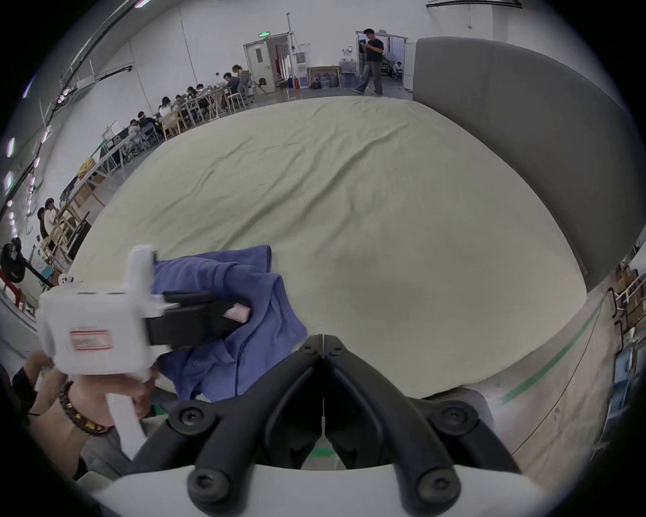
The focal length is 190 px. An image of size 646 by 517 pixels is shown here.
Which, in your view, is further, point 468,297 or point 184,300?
point 468,297

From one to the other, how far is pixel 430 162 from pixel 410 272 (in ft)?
1.140

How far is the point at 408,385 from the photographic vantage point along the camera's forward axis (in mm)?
170

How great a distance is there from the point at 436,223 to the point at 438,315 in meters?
0.163

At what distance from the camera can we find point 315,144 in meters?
0.471

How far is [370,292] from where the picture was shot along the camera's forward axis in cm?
23.6

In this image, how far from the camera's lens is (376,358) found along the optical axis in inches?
7.54

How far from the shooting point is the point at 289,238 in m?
0.291

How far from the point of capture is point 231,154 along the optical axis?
1.656ft

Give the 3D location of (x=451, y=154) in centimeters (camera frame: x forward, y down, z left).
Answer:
(43.5, -31.5, -38.8)

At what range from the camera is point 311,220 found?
0.308 m

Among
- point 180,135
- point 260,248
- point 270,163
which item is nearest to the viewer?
point 260,248

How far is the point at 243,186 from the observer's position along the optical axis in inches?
15.17

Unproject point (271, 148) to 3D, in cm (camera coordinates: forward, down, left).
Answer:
(48.5, -31.9, 14.8)

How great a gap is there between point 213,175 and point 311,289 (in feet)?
1.442

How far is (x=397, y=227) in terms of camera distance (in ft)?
0.950

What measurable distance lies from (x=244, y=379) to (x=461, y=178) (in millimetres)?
563

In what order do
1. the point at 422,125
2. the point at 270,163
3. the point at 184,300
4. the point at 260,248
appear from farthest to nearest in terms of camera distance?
the point at 422,125 → the point at 270,163 → the point at 260,248 → the point at 184,300

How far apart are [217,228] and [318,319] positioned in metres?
0.250

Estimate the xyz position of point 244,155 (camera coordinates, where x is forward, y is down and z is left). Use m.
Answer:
(0.484, -0.306, 0.232)

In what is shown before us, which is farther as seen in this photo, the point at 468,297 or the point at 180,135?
the point at 180,135

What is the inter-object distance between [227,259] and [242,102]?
5.531 m
